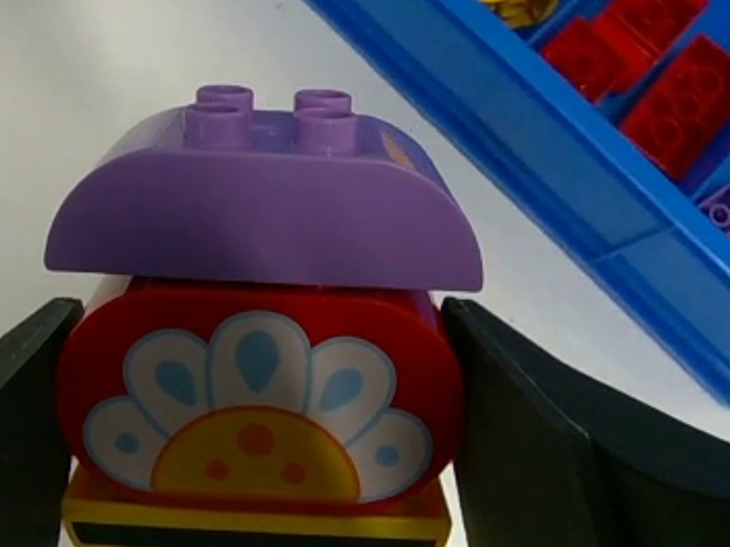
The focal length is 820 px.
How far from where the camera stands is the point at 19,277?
1.041ft

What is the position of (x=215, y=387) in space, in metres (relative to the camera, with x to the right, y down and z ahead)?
(-0.022, 0.017, 0.120)

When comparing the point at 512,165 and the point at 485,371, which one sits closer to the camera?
the point at 485,371

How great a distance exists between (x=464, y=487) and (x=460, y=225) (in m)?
0.045

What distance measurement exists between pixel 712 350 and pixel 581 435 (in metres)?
0.276

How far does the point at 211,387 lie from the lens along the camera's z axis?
12.0 centimetres

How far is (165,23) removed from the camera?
0.348 meters

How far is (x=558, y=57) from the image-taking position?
1.148 ft

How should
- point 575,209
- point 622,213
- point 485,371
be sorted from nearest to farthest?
point 485,371, point 622,213, point 575,209

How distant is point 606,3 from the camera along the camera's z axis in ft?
1.215

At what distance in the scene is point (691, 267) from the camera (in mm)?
303

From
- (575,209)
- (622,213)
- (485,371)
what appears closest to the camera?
(485,371)

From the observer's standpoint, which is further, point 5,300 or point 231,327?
point 5,300

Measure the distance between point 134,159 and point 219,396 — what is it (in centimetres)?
3.7

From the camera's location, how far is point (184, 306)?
0.115m

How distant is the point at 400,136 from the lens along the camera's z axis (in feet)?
0.438

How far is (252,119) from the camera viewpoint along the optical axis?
125 mm

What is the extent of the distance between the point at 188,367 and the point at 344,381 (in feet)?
0.075

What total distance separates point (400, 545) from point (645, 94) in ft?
0.913

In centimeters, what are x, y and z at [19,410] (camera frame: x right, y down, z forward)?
(-4.6, 1.8, 10.6)

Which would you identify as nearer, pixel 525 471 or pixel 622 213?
pixel 525 471

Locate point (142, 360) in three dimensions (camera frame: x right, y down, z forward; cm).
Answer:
(-3.2, 1.3, 11.8)

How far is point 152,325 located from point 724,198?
12.07 inches
